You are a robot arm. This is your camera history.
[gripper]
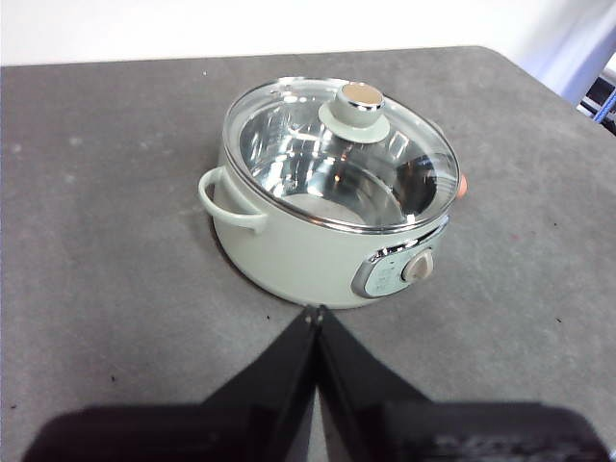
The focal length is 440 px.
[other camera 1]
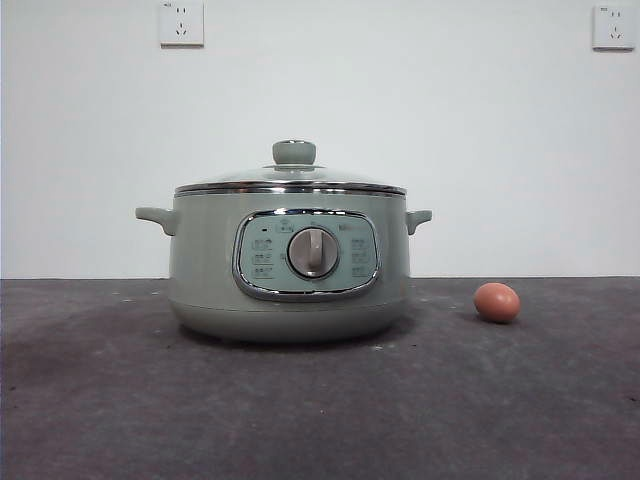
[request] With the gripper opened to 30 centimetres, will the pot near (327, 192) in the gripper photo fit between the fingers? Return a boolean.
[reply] true
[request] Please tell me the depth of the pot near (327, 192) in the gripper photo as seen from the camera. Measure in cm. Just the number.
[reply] 55.4
